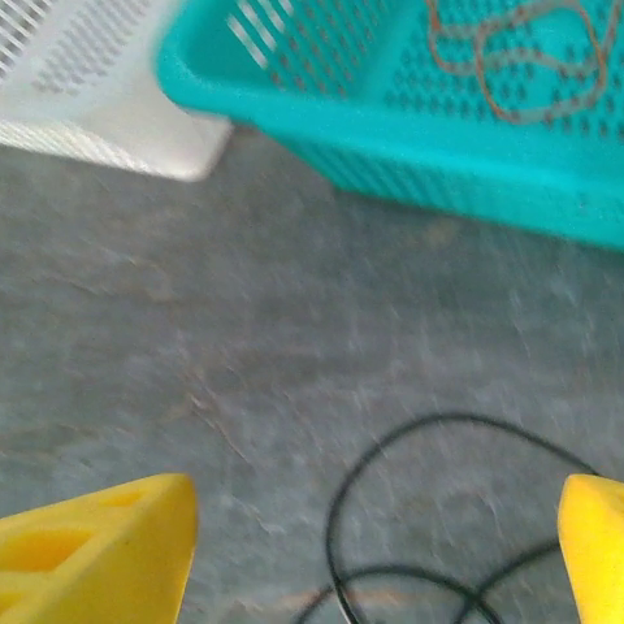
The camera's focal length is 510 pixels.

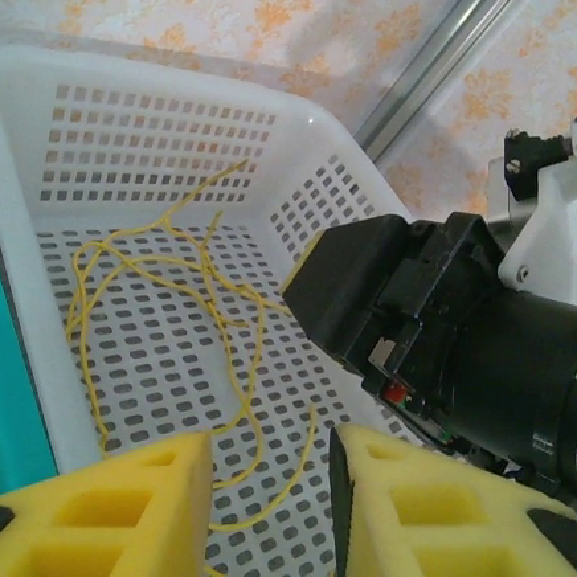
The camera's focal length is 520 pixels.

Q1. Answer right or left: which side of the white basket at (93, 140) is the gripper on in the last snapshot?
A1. right

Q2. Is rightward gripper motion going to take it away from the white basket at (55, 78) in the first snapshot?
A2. yes

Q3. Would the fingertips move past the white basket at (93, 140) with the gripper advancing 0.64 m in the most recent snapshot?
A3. yes

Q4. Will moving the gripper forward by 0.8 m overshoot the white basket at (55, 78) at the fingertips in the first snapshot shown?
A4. yes

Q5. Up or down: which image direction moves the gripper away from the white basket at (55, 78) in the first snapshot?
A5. down

